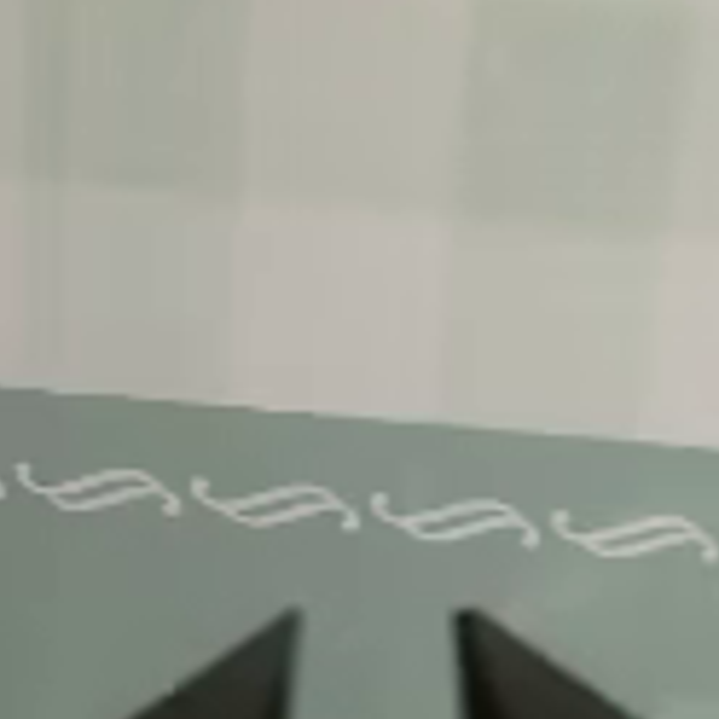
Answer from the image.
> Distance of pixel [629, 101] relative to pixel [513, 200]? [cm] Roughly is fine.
Roughly 3cm.
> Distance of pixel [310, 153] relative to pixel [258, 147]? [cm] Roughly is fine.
Roughly 1cm.
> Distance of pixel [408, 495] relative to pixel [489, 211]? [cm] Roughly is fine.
Roughly 6cm.
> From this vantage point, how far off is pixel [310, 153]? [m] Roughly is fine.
0.26m or so.
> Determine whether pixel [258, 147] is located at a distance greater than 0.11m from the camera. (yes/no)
Yes.
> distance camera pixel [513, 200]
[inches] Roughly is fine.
10in, roughly.
